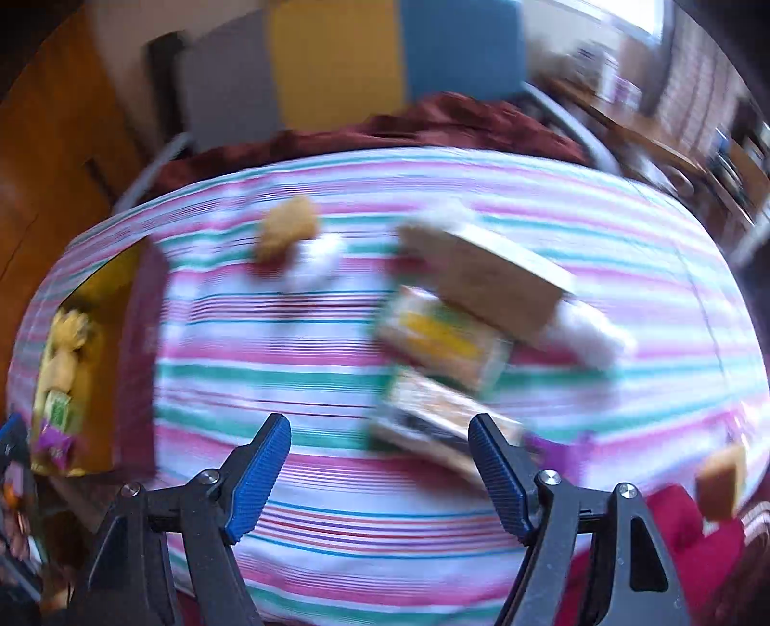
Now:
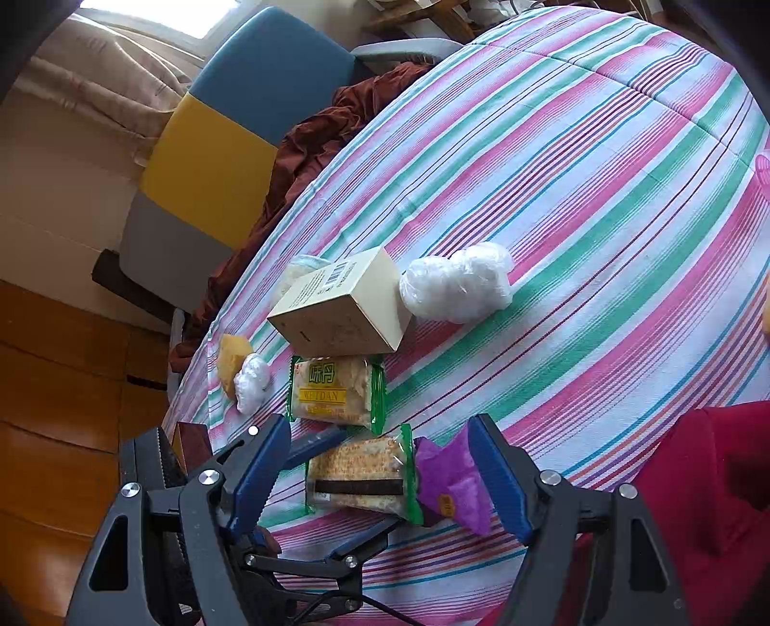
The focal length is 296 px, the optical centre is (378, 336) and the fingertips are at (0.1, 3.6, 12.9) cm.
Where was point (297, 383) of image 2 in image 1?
[405, 304]
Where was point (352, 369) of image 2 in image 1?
[486, 334]
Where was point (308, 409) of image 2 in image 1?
[409, 337]
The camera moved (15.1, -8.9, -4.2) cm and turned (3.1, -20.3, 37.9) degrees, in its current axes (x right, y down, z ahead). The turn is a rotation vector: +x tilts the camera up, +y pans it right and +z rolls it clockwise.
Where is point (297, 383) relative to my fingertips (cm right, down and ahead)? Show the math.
Same point in image 1: (405, 304)
Lens distortion: small
With the camera's turn undone = (405, 304) rotated by (-3.1, 20.3, -37.9) degrees = (487, 271)
Parallax in x = 487 - 297 = 190 px
Pixels from centre = 487 - 378 = 109 px
Depth = (focal length × move right - pixels from centre × move ahead) / parallax = (296 × 15.1 - 109 × (-4.2)) / 190 = (4469.6 - (-457.8)) / 190 = 4927.4 / 190 = 25.9 cm
Right of the camera ≈ -7.4 cm
Down from the camera ≈ 4.2 cm
Offset = (right, down, depth) - fingertips = (-7.4, 4.2, 25.9) - (0.1, 3.6, 12.9) = (-7.5, 0.6, 13.0) cm
Between the fingers? no
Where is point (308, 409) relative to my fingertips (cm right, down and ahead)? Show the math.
Same point in image 1: (409, 337)
Lens distortion: small
With the camera's turn undone = (409, 337) rotated by (-3.1, 20.3, -37.9) degrees = (514, 296)
Parallax in x = 514 - 308 = 206 px
Pixels from centre = 514 - 378 = 136 px
Depth = (focal length × move right - pixels from centre × move ahead) / parallax = (296 × 15.1 - 136 × (-4.2)) / 206 = (4469.6 - (-571.2)) / 206 = 5040.8 / 206 = 24.5 cm
Right of the camera ≈ -6.1 cm
Down from the camera ≈ 6.3 cm
Offset = (right, down, depth) - fingertips = (-6.1, 6.3, 24.5) - (0.1, 3.6, 12.9) = (-6.2, 2.7, 11.6) cm
Between the fingers? no
